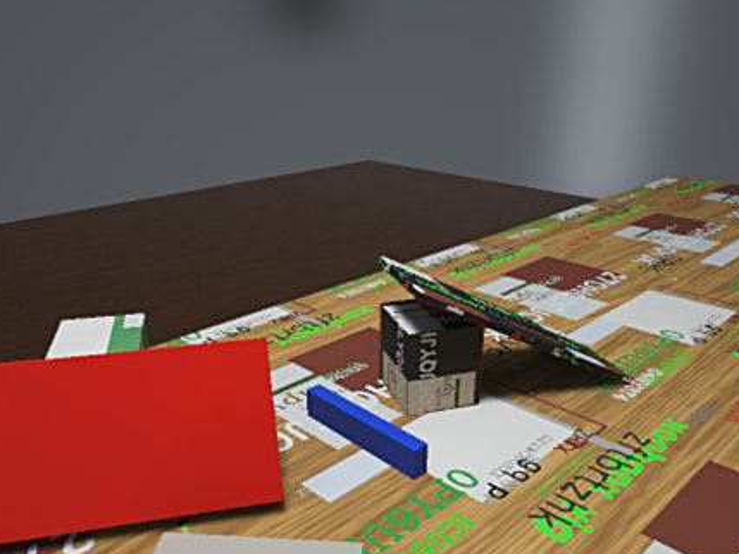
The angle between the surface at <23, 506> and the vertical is 28°.
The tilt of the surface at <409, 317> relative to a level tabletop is 1°.
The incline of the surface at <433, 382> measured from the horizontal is 90°.
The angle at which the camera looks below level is 19°.
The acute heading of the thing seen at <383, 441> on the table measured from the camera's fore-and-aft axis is 43°.
